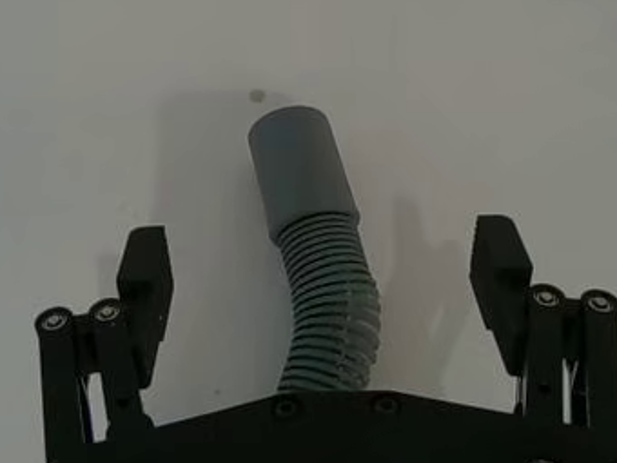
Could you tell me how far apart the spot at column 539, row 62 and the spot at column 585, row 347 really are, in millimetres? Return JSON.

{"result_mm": 141}

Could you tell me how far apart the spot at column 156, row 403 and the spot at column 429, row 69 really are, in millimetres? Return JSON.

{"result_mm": 144}

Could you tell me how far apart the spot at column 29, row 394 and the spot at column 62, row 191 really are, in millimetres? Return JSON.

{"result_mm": 65}

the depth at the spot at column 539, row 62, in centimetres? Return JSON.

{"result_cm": 25}

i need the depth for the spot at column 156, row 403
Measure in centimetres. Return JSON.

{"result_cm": 21}

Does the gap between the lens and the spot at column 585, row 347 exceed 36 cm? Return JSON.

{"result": false}

